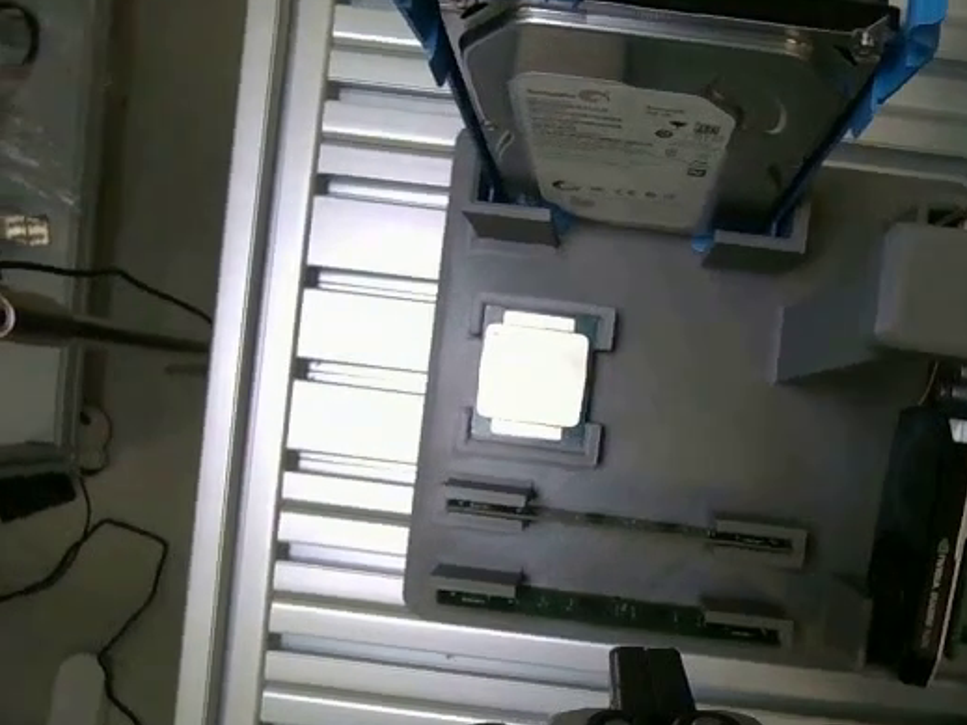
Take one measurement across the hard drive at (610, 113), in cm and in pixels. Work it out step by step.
Physical size ~ 10.1 cm
Edges: (477, 113), (852, 113)
Apparent size = 852 - 477 = 375 px
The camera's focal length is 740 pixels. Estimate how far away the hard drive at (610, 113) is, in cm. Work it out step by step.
Depth = focal length * physical size / apparent size = 740 * 10.1 / 375 = 19.9 cm
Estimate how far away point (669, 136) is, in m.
0.207
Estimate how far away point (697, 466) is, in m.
0.304
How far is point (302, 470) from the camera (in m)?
0.316
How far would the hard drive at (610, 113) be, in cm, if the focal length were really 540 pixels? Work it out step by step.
Depth = focal length * physical size / apparent size = 540 * 10.1 / 375 = 14.5 cm
